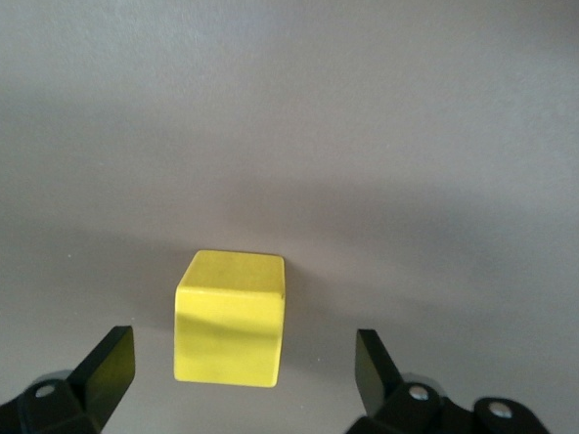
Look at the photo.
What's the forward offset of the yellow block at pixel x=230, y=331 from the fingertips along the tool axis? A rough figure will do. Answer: 1 centimeter in the pointing direction.
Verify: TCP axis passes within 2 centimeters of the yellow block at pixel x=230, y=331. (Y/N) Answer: Y
